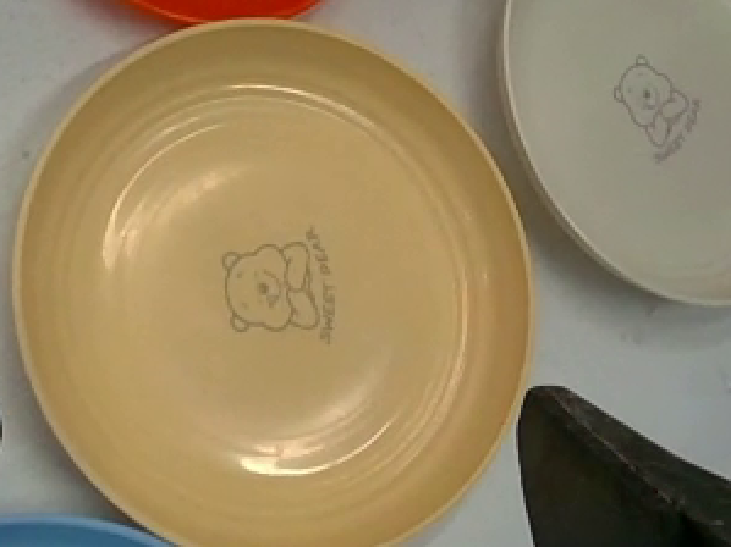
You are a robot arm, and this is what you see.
Say the depth of the yellow-orange plate located at (270, 289). [meters] Answer in a sentence. It may not be in the frame, in which case answer 'None'.
Answer:
The yellow-orange plate located at (270, 289) appears at a camera distance of 0.359 meters.
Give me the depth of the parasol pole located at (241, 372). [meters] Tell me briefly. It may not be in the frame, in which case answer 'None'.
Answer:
None
What distance separates point (441, 299) from point (270, 367) (meters)? Answer in a sentence.
Answer:
Point (270, 367) lies at a distance from point (441, 299) of about 0.078 meters.
What is the distance between the camera and point (419, 260) (meters)? Tell me briefly.
Answer:
The z-distance from the camera to point (419, 260) is 0.387 meters.
